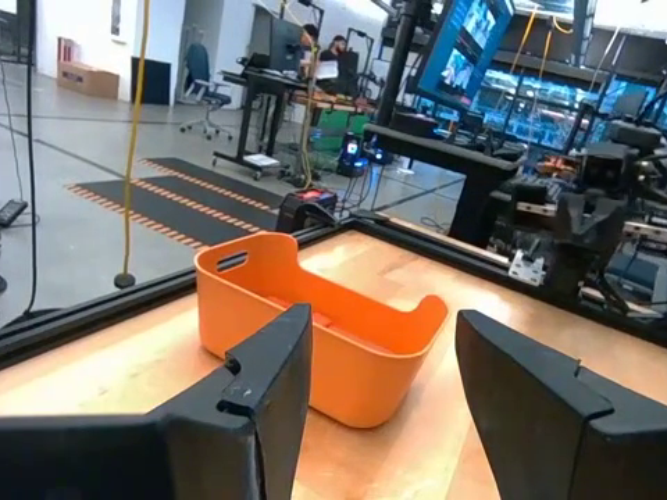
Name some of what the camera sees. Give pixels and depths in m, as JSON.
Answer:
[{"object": "orange bin", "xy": [373, 363], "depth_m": 0.307}]

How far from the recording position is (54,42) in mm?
5525

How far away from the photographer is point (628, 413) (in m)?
0.060

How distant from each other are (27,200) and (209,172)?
5.552 feet

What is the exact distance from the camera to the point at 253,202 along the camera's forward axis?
367.3 cm

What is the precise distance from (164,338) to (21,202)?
2.746 meters

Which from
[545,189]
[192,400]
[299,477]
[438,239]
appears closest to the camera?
[192,400]

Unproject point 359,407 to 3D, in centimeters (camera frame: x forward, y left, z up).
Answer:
(32.7, -1.9, -11.5)

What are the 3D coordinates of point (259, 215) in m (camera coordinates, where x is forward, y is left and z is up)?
(3.364, 0.548, 0.251)

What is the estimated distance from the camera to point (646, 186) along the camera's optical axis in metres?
0.515

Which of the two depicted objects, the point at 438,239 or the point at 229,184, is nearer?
the point at 438,239

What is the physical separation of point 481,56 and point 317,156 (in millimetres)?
3224

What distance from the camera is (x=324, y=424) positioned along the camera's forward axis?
338mm

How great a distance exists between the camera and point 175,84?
568.9 cm

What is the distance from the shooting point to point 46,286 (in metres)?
1.908

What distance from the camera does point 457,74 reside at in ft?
4.853

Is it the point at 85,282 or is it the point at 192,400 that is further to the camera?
the point at 85,282

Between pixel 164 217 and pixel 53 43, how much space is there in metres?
4.150
